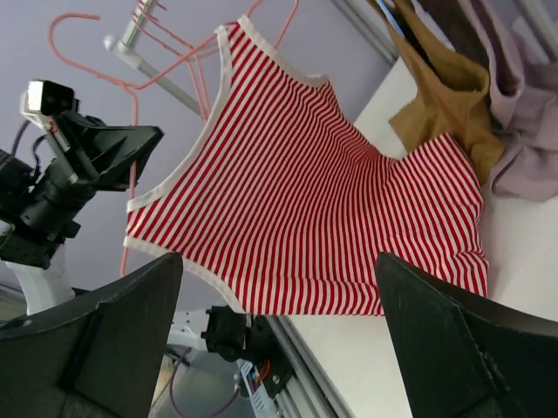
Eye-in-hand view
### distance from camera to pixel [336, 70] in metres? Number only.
0.912

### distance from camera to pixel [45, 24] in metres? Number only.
0.664

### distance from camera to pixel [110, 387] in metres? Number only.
0.086

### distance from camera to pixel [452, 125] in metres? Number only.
0.509

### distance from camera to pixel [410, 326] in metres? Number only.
0.109

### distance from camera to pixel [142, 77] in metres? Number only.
0.751

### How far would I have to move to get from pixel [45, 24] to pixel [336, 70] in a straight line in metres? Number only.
0.658

